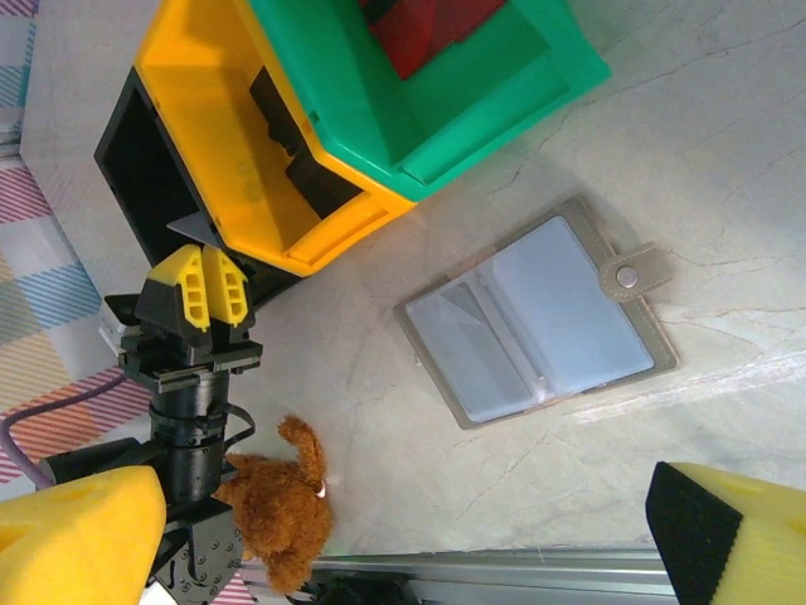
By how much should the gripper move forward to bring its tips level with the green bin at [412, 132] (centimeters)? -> It's 23.5 centimeters.
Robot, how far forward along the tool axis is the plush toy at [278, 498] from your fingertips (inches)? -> Roughly 10.9 inches.
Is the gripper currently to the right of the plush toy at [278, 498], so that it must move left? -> yep
